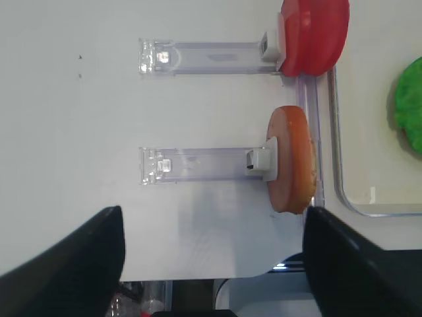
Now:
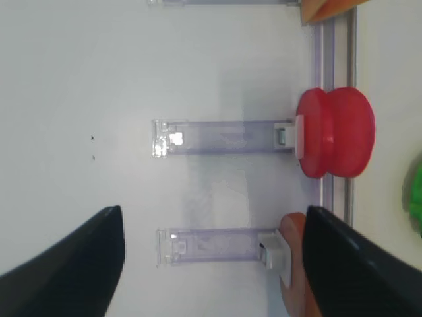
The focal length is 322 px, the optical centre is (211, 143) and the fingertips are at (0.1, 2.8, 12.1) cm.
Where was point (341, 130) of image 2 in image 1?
[318, 16]
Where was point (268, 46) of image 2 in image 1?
out of view
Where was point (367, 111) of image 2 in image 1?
out of view
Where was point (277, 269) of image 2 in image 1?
[264, 170]
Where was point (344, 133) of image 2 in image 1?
[321, 18]
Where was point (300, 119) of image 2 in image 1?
[280, 18]
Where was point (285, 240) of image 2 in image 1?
[272, 137]
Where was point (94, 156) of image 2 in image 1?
[80, 74]
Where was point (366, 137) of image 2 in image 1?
[341, 13]
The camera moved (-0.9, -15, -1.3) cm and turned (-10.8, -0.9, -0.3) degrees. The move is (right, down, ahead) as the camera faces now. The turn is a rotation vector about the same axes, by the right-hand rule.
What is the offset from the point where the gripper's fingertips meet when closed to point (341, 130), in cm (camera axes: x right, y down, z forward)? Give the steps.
Same point in image 1: (318, 16)
Lens distortion: small
With the camera's turn undone = (318, 16) rotated by (10.8, 0.9, 0.3) degrees = (336, -61)
Parallax in y = -61 - 130 = -191 px
Pixels from centre = -61 - 143 = -204 px
Depth = (focal length · move down - pixels from centre · move ahead) / parallax = (322 · (-15) - (-204) · (-1.3)) / (-191) = (-4830 - 265.2) / (-191) = -5095.2 / (-191) = 26.7 cm
Right of the camera ≈ 10.6 cm
Down from the camera ≈ -1.1 cm
From the fingertips = (right, down, depth) - fingertips = (10.6, -1.1, 26.7) - (0.1, 2.8, 12.1) = (10.5, -3.9, 14.6) cm
Between the fingers? no
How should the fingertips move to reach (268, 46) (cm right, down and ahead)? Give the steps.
Same point in image 1: out of view, so can't triangulate
Estimated depth ≈ 33.6 cm
Right of the camera = (x - centre x) · depth / focal length = (268 - 211) · 33.6 / 322 = 5.9 cm
Down from the camera = (y - centre y) · depth / focal length = (46 - 143) · 33.6 / 322 = -10.1 cm
From the fingertips = (right, down, depth) - fingertips = (5.9, -10.1, 33.6) - (0.1, 2.8, 12.1) = (5.8, -12.9, 21.5) cm
Between the fingers? no
